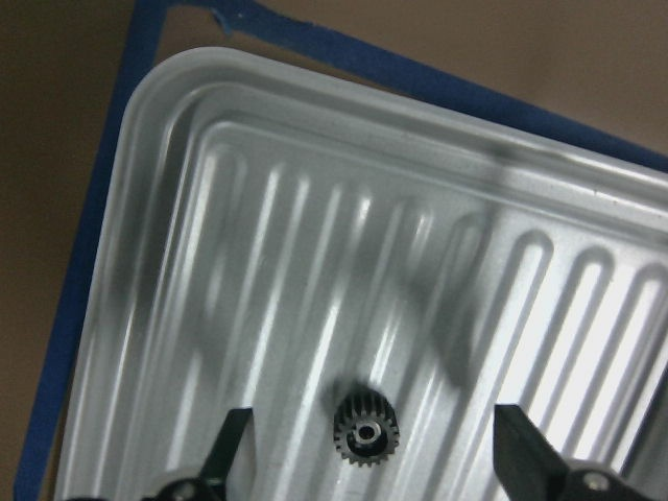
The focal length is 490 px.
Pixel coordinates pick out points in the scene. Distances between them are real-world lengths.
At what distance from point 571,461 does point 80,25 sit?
8.45 inches

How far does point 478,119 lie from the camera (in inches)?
5.80

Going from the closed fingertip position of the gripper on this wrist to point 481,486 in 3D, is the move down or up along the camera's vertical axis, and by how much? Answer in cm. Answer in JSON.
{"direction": "down", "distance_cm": 2.6}

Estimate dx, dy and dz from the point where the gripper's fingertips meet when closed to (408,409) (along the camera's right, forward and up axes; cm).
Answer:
(1.3, 0.7, 0.3)

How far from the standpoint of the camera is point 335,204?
0.154 m

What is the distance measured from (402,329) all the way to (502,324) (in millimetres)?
33

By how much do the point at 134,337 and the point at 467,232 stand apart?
0.380 ft

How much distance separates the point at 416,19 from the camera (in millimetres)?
145

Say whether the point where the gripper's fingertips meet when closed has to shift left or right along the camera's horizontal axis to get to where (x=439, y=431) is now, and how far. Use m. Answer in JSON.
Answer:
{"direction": "right", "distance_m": 0.024}

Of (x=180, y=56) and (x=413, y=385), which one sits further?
(x=413, y=385)

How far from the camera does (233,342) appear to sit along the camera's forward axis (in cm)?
16.4

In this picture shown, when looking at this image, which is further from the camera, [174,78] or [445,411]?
[445,411]

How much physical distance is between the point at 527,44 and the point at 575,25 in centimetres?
1.5

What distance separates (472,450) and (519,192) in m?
0.090

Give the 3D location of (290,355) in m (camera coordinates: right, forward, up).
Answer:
(-0.015, 0.164, -0.035)

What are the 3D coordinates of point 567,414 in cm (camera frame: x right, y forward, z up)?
(7.9, 16.5, -5.6)

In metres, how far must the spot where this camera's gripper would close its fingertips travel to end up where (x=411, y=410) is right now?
0.016

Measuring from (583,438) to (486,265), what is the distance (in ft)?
0.233

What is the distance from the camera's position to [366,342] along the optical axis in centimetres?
16.3

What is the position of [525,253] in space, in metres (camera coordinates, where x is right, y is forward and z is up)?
(0.061, 0.156, -0.001)

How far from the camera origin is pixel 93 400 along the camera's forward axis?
167mm

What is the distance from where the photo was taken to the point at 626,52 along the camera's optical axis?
0.477ft

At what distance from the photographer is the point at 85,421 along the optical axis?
0.168 meters

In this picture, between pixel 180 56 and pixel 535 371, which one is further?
pixel 535 371

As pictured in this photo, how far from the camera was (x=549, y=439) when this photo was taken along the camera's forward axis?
0.548 ft
